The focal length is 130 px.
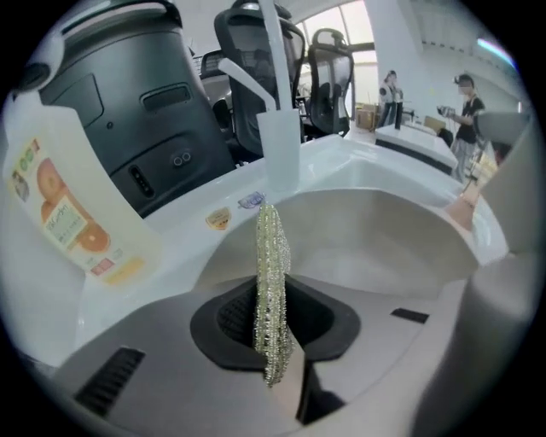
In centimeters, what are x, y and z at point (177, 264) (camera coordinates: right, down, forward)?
(-11.8, 6.0, 13.3)

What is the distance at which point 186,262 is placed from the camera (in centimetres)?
13.5

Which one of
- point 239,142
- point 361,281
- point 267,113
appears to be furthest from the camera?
point 239,142

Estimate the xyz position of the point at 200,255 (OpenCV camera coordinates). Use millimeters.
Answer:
(-86, 48, 140)

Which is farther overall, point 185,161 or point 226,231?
point 185,161

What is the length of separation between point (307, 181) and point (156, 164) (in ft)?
1.108

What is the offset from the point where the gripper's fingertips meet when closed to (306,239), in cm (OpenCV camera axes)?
(4.6, -1.7, 8.3)

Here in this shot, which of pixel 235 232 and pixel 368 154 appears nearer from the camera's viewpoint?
pixel 235 232

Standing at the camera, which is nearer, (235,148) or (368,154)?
(368,154)

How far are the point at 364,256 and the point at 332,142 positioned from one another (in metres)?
0.294

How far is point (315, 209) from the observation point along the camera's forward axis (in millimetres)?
188

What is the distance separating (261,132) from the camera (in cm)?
14.7

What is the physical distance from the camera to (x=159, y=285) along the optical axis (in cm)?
11.2

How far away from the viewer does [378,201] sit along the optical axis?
6.23 inches

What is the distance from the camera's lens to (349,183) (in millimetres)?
241

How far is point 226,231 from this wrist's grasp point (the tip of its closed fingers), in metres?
0.091

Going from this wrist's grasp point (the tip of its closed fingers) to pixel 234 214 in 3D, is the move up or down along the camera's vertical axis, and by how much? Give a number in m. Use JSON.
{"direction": "up", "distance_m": 0.055}

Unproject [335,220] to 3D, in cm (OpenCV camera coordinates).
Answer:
(9.9, 0.8, 18.7)

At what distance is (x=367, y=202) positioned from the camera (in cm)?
16.7

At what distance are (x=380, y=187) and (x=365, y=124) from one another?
431.8 cm

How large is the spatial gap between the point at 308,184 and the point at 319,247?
10.4 cm

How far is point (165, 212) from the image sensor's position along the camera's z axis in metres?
0.173

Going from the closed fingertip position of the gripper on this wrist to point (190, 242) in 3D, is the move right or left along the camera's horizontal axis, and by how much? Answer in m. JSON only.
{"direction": "left", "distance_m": 0.116}

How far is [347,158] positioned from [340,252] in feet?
0.696

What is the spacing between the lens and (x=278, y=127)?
0.139 metres

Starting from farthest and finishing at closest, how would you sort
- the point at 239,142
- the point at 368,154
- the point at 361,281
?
the point at 239,142
the point at 368,154
the point at 361,281

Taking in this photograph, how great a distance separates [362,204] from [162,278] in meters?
0.289
